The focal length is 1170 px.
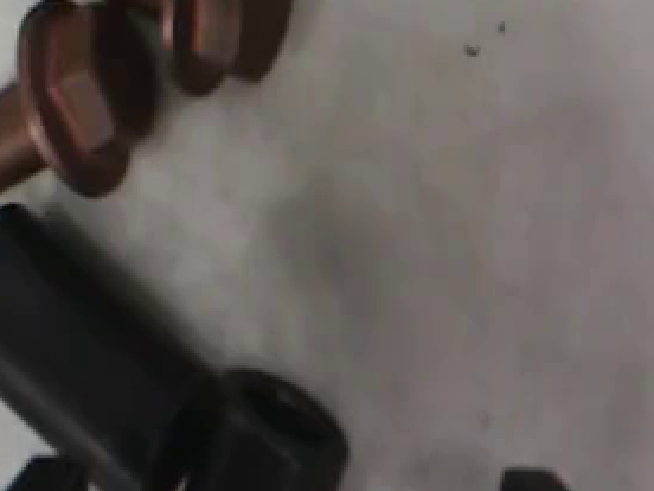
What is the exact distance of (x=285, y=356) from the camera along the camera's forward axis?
145mm

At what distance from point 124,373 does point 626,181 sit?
0.06 metres

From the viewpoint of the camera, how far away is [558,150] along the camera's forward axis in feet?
0.44

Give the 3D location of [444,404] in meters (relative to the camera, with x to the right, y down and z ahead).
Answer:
(0.014, 0.019, 0.141)

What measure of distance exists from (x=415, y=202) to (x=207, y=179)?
0.087 feet

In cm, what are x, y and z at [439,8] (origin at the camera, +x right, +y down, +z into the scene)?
(1.3, -2.8, 13.7)

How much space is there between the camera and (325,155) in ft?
0.47

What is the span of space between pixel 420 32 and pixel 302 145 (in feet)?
0.07

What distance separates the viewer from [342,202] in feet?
0.47

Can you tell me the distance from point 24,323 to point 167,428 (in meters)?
0.02

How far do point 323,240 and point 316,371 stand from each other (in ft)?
0.05

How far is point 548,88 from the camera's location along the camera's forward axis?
0.13m

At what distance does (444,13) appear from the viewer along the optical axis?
0.448ft

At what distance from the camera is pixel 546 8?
13.3 centimetres

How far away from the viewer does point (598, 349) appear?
135 mm

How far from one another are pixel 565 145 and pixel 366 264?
0.089 ft

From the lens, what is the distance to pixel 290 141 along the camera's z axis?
0.14 metres

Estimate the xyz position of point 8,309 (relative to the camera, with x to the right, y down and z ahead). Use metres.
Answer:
(-0.038, 0.008, 0.140)
